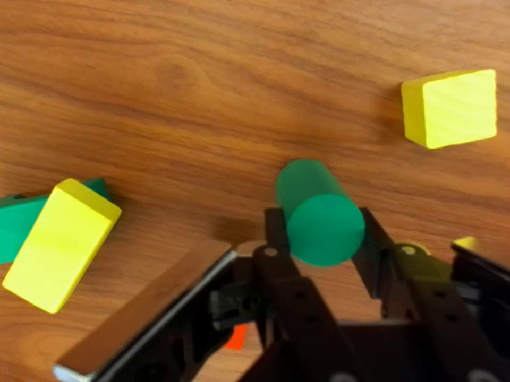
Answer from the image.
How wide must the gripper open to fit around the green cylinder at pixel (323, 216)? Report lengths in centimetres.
roughly 2.6cm
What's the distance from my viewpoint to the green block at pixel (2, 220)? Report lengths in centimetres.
About 19.2cm from the camera.
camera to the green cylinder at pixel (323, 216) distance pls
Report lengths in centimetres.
I'd say 14.8cm.
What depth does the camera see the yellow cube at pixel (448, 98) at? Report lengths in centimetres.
16.1cm or so.
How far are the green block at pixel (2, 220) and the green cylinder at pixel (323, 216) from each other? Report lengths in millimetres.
Straight line: 156mm.
